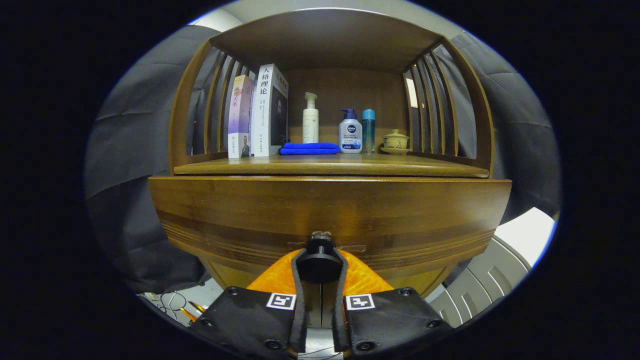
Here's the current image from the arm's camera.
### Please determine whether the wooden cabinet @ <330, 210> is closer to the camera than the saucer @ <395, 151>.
yes

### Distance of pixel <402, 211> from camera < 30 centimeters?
yes

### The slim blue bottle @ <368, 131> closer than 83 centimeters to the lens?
yes

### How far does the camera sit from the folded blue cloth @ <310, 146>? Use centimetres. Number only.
36.1

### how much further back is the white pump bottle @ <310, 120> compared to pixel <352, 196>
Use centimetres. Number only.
25.5

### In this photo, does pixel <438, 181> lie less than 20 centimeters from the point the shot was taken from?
yes

